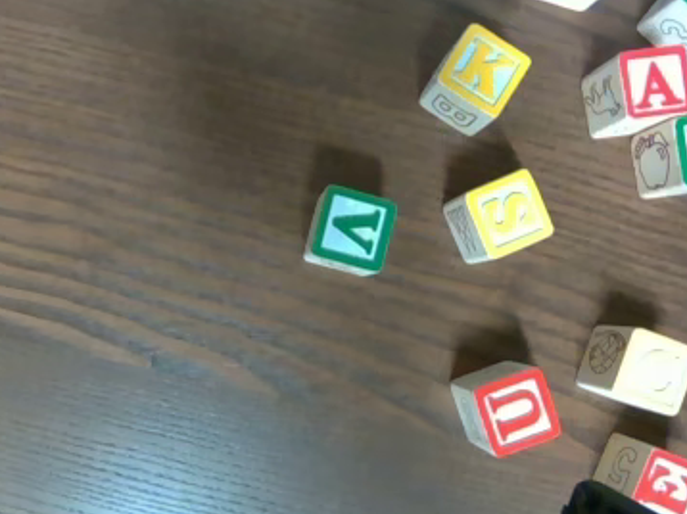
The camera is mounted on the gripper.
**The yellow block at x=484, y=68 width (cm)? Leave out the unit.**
3.1

